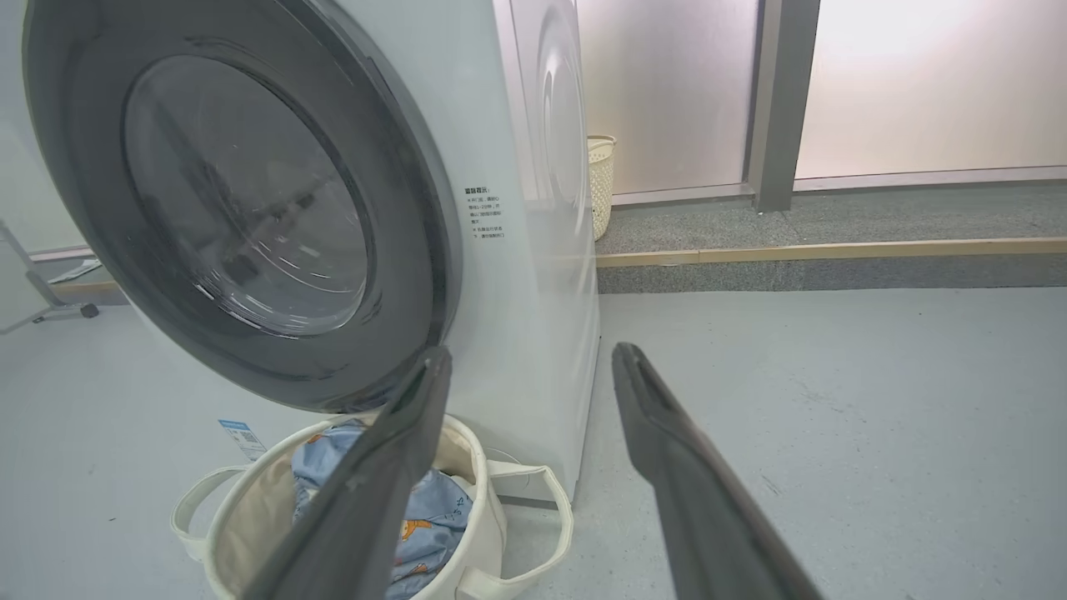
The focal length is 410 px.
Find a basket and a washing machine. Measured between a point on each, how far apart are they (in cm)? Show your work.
Basket: at (602, 142), depth ≈ 100.6 cm
Washing machine: at (313, 152), depth ≈ 39.9 cm
Offset across the image ≈ 45.7 cm
Depth offset = 100.6 − 39.9 = 60.7 cm
Straight-line distance = √(offset across the image² + depth offset²) = √(45.7² + 60.7²) = 76.0 cm
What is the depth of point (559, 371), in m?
0.48
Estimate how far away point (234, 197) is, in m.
0.48
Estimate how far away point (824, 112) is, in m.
1.09
